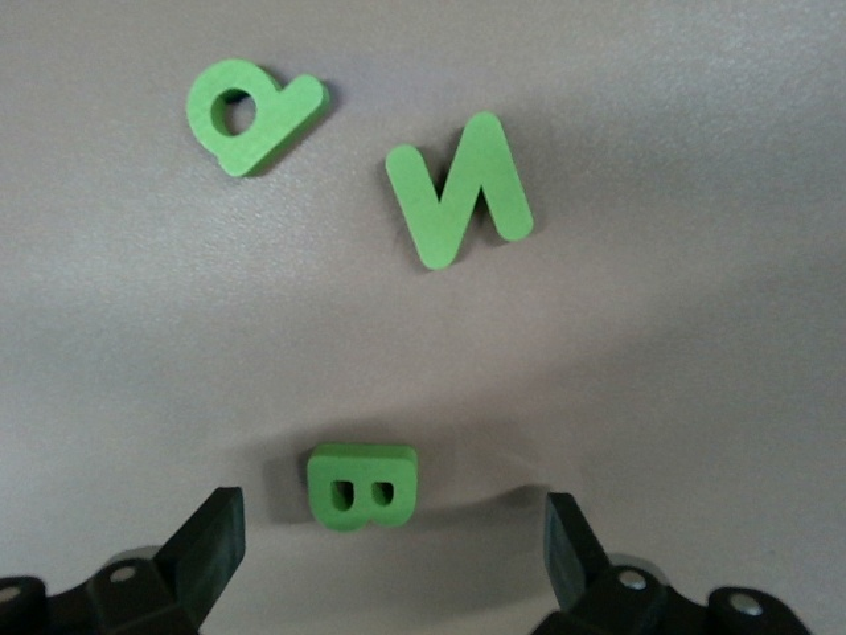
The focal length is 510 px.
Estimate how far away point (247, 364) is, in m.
0.147
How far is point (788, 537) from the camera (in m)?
0.149
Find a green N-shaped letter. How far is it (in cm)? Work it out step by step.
Location: (483, 164)
Edge pixels: (403, 212), (516, 169)
Size in pixels = √((516 - 403)² + (212 - 169)²) = 121 px
True size ≈ 2.9 cm
Distance = focal length · true size / size in pixels = 510 · 2.9 / 121 = 12.2 cm
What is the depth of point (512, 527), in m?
0.154
